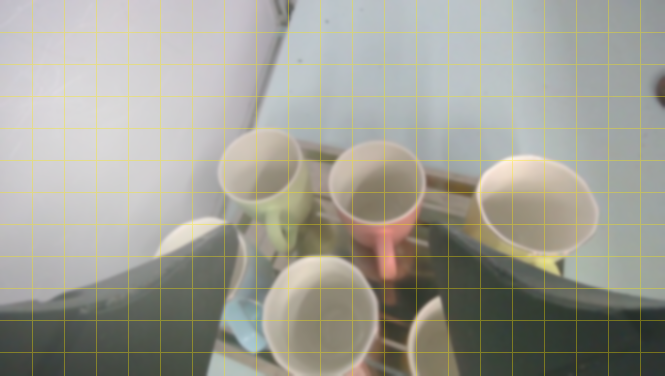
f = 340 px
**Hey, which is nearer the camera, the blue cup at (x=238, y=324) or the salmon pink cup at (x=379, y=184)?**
the blue cup

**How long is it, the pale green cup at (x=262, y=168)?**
4.2 inches

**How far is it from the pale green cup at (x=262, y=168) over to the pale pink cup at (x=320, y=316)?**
6.6 inches

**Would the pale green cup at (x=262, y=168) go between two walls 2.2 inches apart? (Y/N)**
N

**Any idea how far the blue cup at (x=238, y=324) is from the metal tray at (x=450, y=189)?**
10.3 inches

